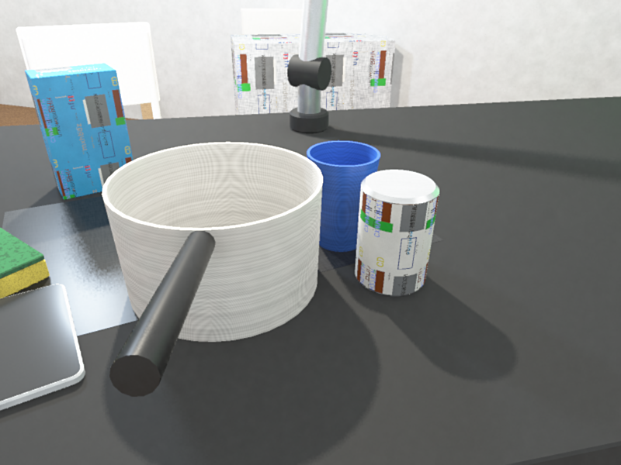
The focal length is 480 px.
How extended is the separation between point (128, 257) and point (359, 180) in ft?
0.788

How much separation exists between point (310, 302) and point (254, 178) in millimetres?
166

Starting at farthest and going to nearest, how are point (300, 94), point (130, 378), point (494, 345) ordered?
1. point (300, 94)
2. point (494, 345)
3. point (130, 378)

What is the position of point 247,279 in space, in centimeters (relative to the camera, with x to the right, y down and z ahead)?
(-5.2, 3.9, 39.5)

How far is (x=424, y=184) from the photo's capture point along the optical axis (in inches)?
17.81

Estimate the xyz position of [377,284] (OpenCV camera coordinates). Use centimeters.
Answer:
(6.7, 5.2, 47.5)

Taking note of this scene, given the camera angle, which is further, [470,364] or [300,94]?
[300,94]

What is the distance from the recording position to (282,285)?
41.9cm

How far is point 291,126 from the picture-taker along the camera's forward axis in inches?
36.98

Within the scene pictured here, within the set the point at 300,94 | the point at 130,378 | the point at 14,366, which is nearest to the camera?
the point at 130,378

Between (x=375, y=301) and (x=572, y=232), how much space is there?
11.89 inches

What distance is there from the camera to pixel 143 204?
50.6 cm

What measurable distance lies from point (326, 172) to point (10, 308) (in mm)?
329

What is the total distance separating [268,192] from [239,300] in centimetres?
18.1

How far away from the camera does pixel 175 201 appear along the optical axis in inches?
21.24

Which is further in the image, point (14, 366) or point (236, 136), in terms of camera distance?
point (236, 136)

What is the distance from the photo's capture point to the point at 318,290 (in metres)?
0.489

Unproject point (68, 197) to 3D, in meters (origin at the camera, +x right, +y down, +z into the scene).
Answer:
(-0.337, -0.049, 0.665)

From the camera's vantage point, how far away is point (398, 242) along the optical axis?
44.5cm

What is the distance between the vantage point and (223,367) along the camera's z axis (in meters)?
0.395

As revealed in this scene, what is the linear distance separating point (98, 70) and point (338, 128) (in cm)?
47.2

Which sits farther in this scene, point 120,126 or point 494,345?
point 120,126

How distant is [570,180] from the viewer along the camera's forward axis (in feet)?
2.441
